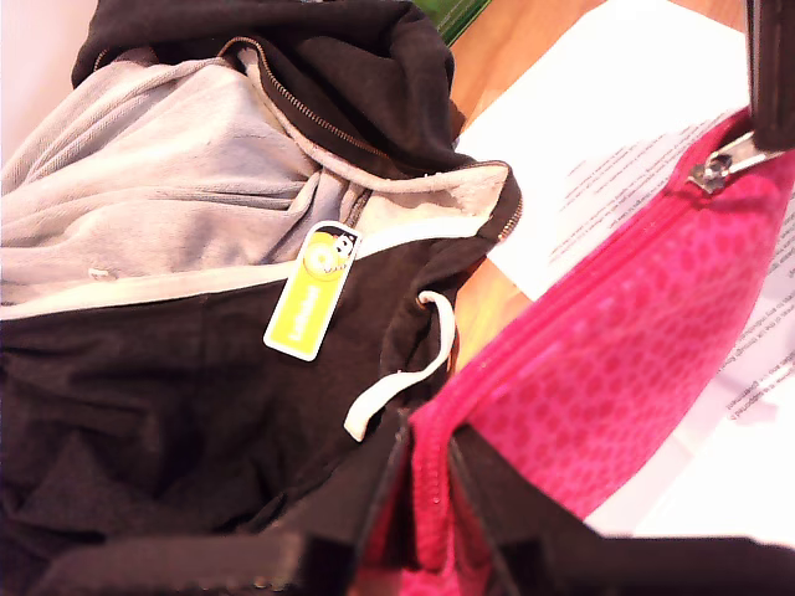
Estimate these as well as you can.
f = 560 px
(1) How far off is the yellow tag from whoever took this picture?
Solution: around 0.383 m
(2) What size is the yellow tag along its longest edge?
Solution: around 0.100 m
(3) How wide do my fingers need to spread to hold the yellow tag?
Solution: around 0.036 m
